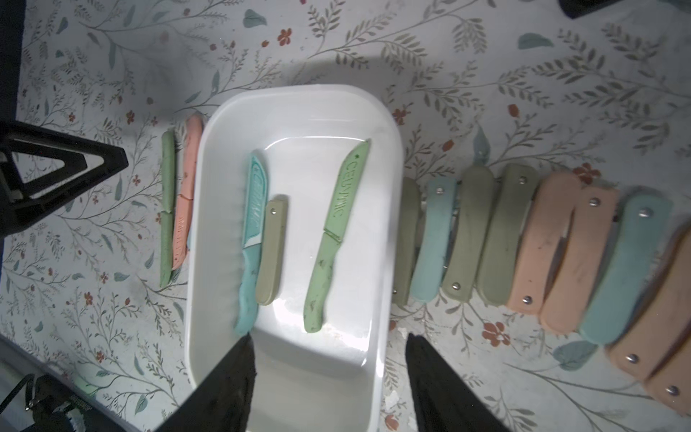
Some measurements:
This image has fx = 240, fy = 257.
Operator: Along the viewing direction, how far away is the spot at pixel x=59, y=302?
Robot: 36.9 cm
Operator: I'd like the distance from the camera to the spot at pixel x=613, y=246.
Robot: 16.2 cm
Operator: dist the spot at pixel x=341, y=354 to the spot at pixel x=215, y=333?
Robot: 11.8 cm
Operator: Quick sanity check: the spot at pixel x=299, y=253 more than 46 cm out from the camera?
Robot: No
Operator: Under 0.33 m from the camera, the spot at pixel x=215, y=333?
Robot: Yes
